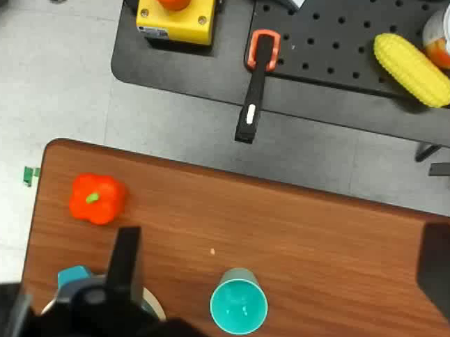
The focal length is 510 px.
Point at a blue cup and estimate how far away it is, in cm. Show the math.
Location: (239, 308)
Edges: (222, 277), (252, 331)
Size in pixels = √((252 − 222)² + (331 − 277)²) = 62 px
Physical size ≈ 5.3 cm
Distance = focal length × physical size ÷ size in pixels = 510 × 5.3 ÷ 62 = 43.6 cm
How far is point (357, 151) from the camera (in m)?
1.202
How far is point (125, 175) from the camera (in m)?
0.516
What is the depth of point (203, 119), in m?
1.243
